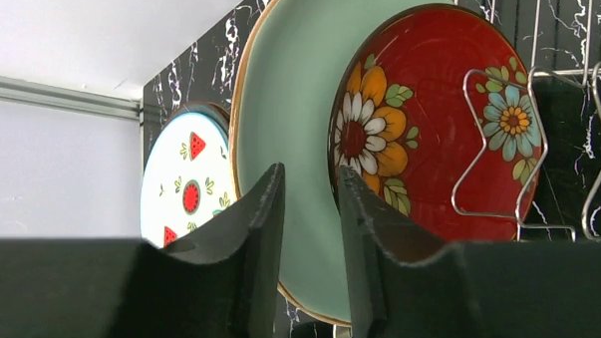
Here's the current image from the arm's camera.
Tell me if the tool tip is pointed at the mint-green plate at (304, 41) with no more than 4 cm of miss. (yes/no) yes
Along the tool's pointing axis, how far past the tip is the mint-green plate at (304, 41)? 5.9 cm
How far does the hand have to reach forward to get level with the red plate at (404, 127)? 5.8 cm
